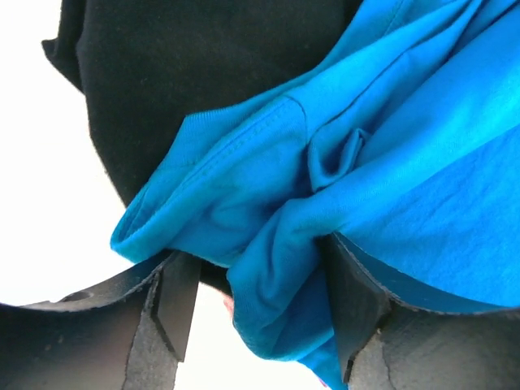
If the gripper were to line up with the blue cloth located at (387, 148), would it shift left or right?

Right

How far past the fingertips, in the pointing direction, is the blue cloth located at (387, 148)? (in centimeters) Roughly is fine. Say it as you would aloud.

One centimetre

